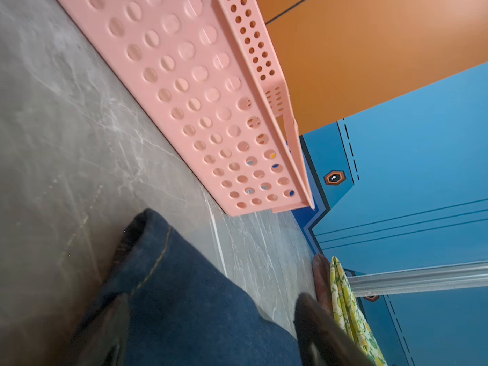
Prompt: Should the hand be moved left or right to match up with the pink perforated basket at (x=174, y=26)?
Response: left

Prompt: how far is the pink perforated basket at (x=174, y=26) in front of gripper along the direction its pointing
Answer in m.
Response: 0.086 m

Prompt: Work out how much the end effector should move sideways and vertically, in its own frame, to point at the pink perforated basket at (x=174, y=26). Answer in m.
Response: 0.020 m to the left / 0.097 m up

